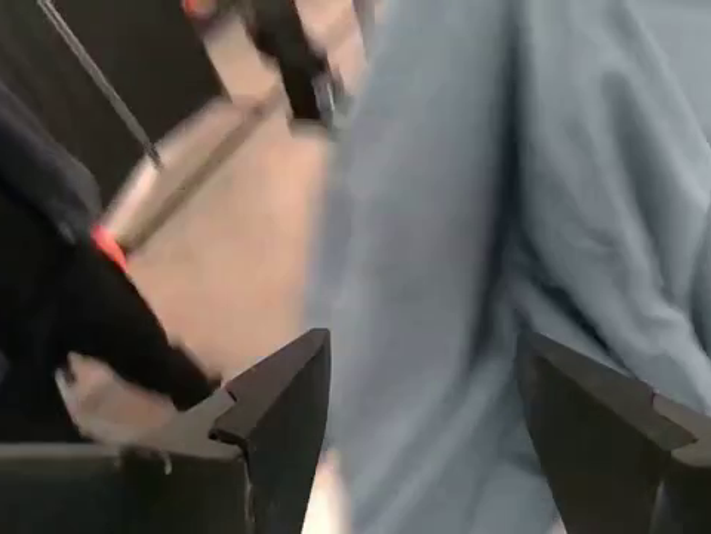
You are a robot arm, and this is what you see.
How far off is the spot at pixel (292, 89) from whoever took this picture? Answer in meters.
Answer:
0.61 m
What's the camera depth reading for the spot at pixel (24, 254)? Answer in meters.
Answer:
0.67 m
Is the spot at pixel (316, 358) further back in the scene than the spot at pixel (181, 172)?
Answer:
nope
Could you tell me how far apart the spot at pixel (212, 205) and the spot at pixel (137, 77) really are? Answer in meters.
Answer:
0.69 m
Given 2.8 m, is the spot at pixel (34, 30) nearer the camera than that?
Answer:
yep
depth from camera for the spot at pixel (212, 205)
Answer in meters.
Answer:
1.93 m
